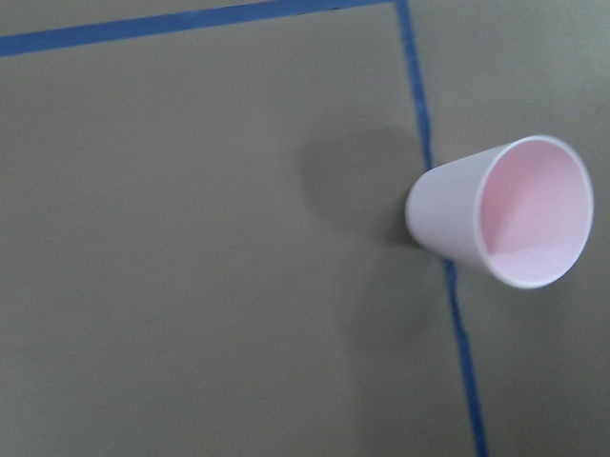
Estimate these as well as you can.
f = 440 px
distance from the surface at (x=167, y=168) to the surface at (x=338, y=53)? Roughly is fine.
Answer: 135 millimetres
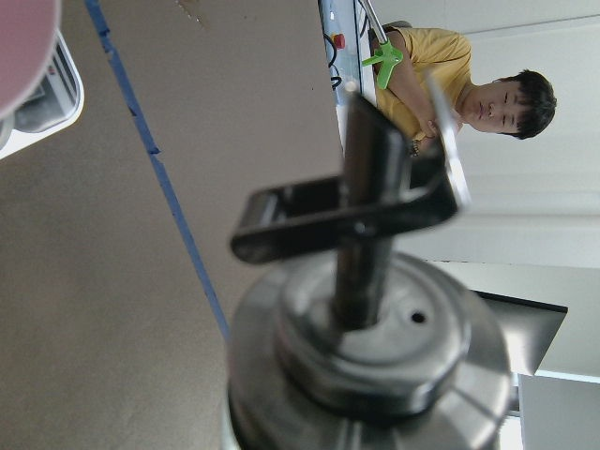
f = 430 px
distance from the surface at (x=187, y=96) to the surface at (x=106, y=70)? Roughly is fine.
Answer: 78 millimetres
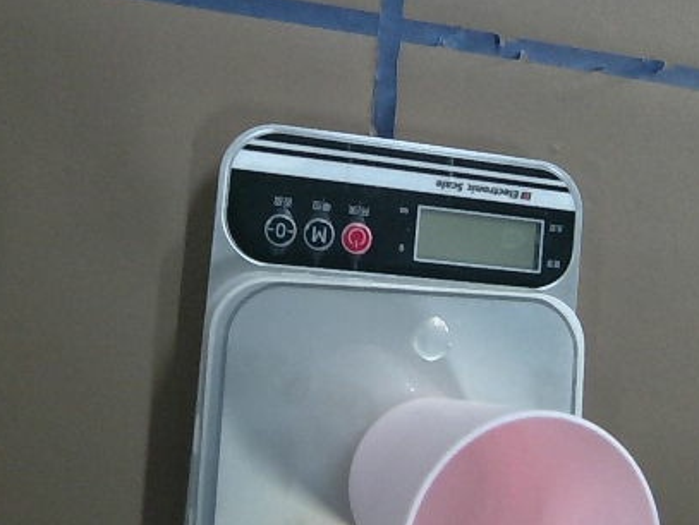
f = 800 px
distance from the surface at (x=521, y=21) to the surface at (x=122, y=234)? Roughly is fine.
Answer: 190 millimetres
